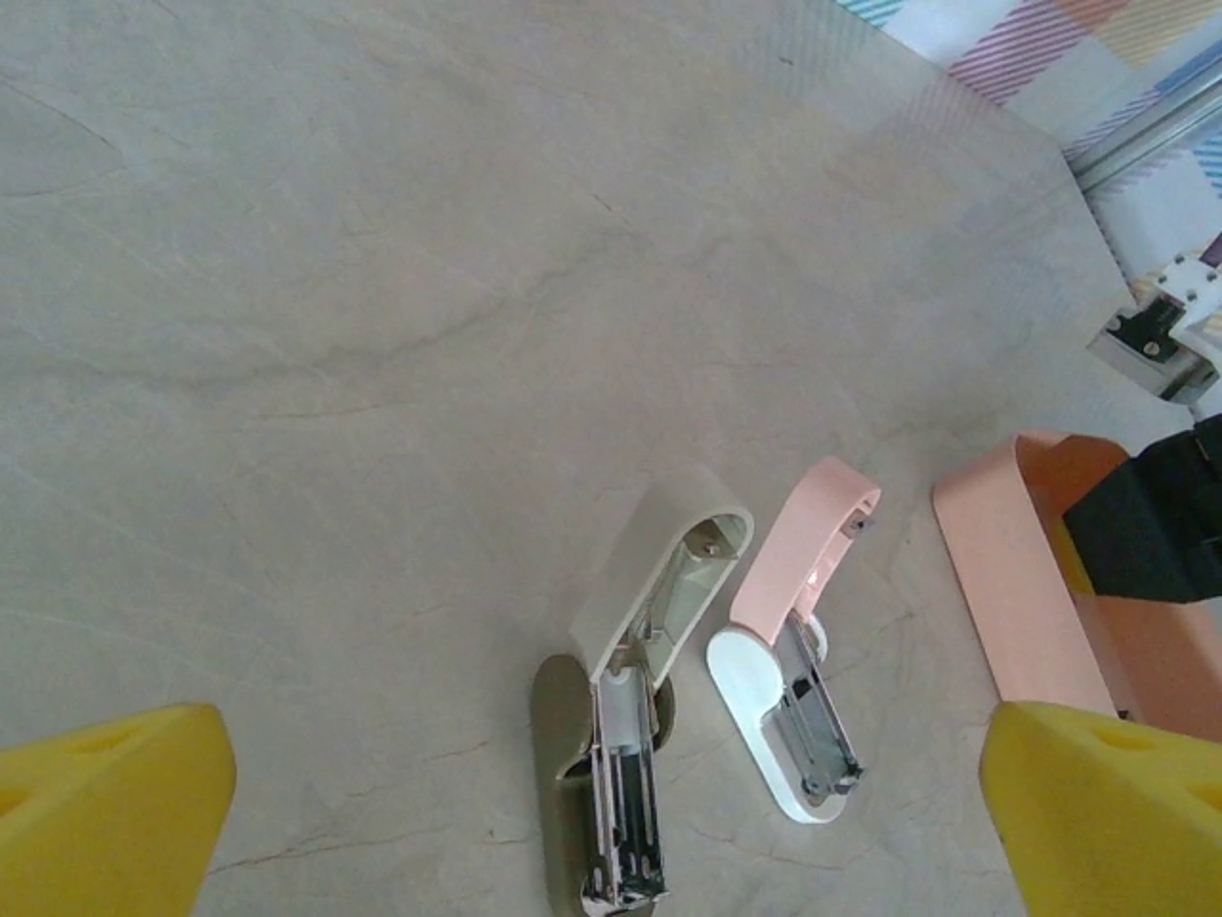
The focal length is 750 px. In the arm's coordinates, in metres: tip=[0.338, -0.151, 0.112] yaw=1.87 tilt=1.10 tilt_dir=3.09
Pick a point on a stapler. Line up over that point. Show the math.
Stapler: pixel (793, 650)
Spot straight below the gripper: (357, 811)
Gap right in the picture ≈ 0.117 m
Gap up in the picture ≈ 0.049 m
Picture right, in the arm's axes = (cos(yaw), sin(yaw)) = (cos(1.87), sin(1.87)) = (-0.295, 0.956)
Picture up, in the arm's axes = (-sin(yaw), cos(yaw)) = (-0.956, -0.295)
Move = gap right * picture right + gap up * picture up = 0.117 * (-0.295, 0.956) + 0.049 * (-0.956, -0.295) = (-0.081, 0.097) m
Goal = tip + move = (0.338, -0.151) + (-0.081, 0.097) = (0.257, -0.054) m
Length of the move = sqrt((-0.081)^2 + 0.097^2) = 0.126 m
Already lined up (within 0.02 m)? 0.126 >= 0.02, so no
